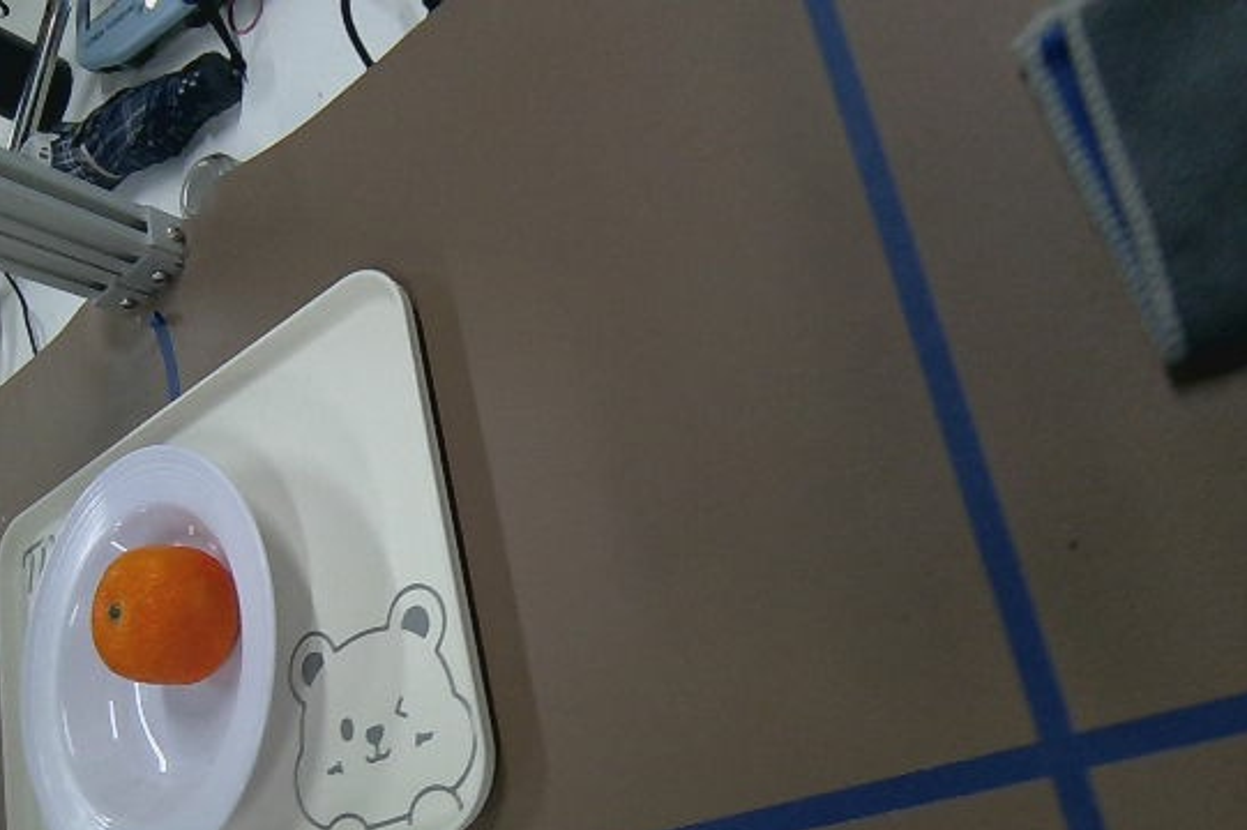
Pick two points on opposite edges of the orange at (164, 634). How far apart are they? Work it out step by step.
Real size ≈ 6.8 cm
Endpoints: (164, 545), (164, 683)
Size in pixels = 683 - 545 = 138 px
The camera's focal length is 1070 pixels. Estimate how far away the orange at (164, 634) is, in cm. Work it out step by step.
Distance = focal length * real size / size in pixels = 1070 * 6.8 / 138 = 52.7 cm
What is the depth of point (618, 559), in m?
0.411
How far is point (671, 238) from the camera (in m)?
0.413
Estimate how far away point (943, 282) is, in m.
0.345
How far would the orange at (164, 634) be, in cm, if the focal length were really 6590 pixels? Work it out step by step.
Distance = focal length * real size / size in pixels = 6590 * 6.8 / 138 = 324.7 cm
